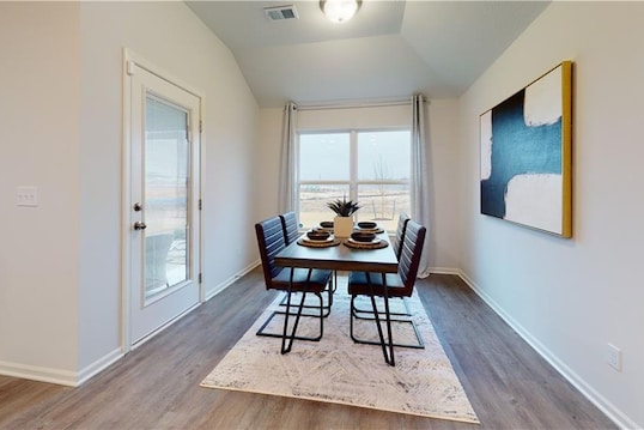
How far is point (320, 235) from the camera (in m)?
2.535
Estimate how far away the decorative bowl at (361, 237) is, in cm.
254.9
